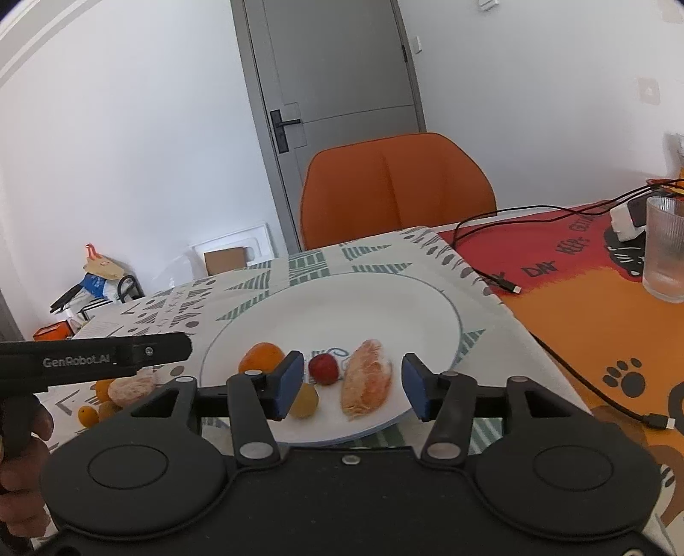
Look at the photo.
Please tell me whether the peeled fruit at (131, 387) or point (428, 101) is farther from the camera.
Point (428, 101)
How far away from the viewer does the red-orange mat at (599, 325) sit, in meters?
0.230 meters
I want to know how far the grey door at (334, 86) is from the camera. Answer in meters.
1.423 meters
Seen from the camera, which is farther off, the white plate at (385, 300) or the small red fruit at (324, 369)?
The white plate
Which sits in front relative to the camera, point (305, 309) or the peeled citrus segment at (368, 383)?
The peeled citrus segment at (368, 383)
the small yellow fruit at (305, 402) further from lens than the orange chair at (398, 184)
Nope
